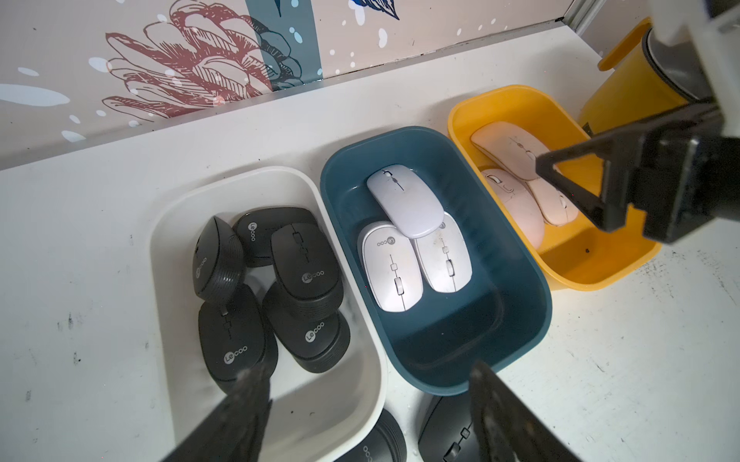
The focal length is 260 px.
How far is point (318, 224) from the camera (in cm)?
29.4
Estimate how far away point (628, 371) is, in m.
0.281
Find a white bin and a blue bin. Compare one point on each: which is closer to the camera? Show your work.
White bin: at (327, 406), depth ≈ 24.5 cm
Blue bin: at (489, 321), depth ≈ 28.6 cm
Compare the depths: 24.5 < 28.6
Closer to the camera: white bin
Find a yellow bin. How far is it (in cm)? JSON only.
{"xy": [584, 257], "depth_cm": 32.8}
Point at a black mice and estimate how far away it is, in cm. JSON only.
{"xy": [237, 339], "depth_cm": 23.8}
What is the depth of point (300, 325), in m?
0.245
